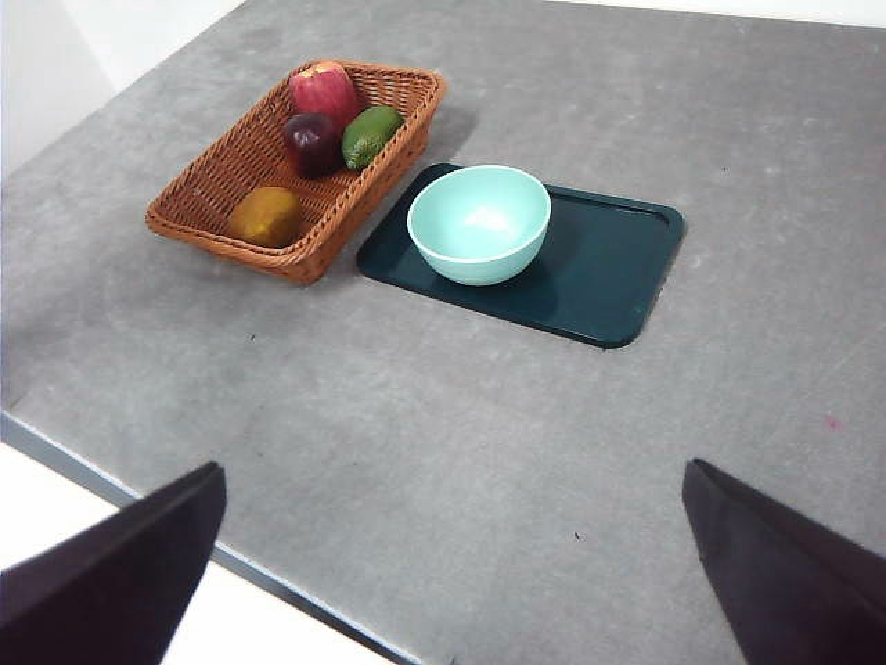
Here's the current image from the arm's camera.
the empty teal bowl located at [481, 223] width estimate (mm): 120
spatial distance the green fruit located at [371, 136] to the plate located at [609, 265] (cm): 26.7
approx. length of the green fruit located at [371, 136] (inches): 2.9
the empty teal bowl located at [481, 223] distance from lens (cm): 56.7
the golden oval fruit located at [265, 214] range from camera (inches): 22.3
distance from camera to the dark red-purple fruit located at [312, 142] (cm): 62.2
